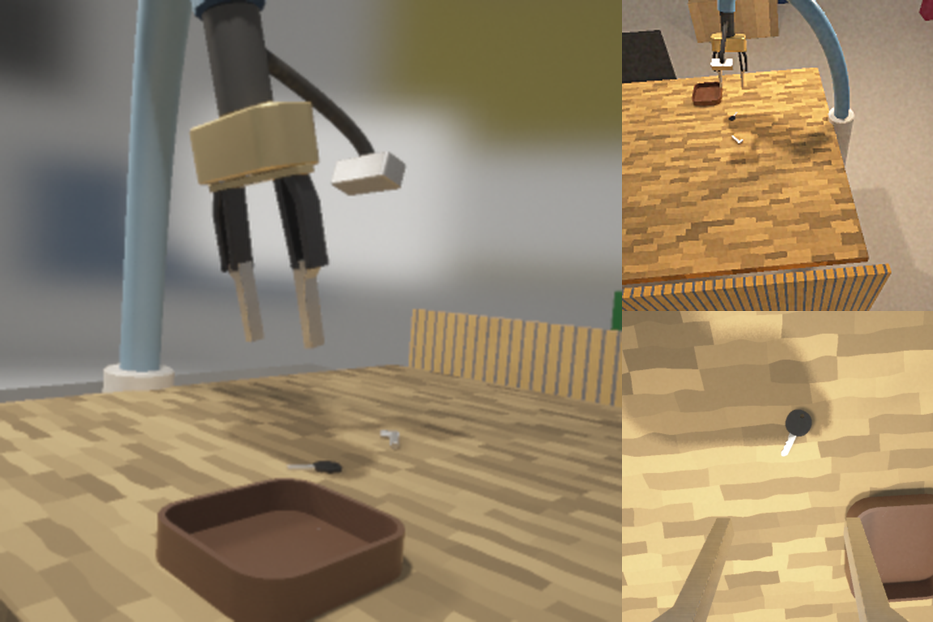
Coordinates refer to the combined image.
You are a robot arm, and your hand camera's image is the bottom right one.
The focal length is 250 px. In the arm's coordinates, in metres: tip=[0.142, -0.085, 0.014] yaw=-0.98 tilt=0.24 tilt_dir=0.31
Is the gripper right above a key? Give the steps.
Key: at (796, 427)
Spot straight below the gripper: (787, 470)
Gap right in the picture ≈ 0.010 m
Gap up in the picture ≈ 0.043 m
Picture right, in the arm's axes = (cos(yaw), sin(yaw)) = (cos(-0.98), sin(-0.98)) = (0.557, -0.830)
Picture up, in the arm's axes = (-sin(yaw), cos(yaw)) = (0.830, 0.557)
Move = gap right × picture right + gap up × picture up = 0.010 × (0.557, -0.830) + 0.043 × (0.830, 0.557) = (0.041, 0.016) m
New position = tip + move = (0.142, -0.085) + (0.041, 0.016) = (0.183, -0.069) m
Distance to move = √(0.041² + 0.016²) = 0.044 m
Lined up (within 0.02 m)? 0.044 ≥ 0.02, so no
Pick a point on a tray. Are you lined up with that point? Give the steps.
Tray: at (909, 543)
Spot straight below the gripper: (787, 470)
Gap right in the picture ≈ 0.132 m
Gap up in the picture ≈ -0.089 m
Picture right, in the arm's axes = (cos(yaw), sin(yaw)) = (cos(-0.98), sin(-0.98)) = (0.557, -0.830)
Picture up, in the arm's axes = (-sin(yaw), cos(yaw)) = (0.830, 0.557)
Move = gap right × picture right + gap up × picture up = 0.132 × (0.557, -0.830) + (-0.089) × (0.830, 0.557) = (0.000, -0.159) m
New position = tip + move = (0.142, -0.085) + (0.000, -0.159) = (0.142, -0.244) m
Distance to move = √(0.000² + (-0.159)²) = 0.159 m
Lined up (within 0.02 m)? 0.159 ≥ 0.02, so no
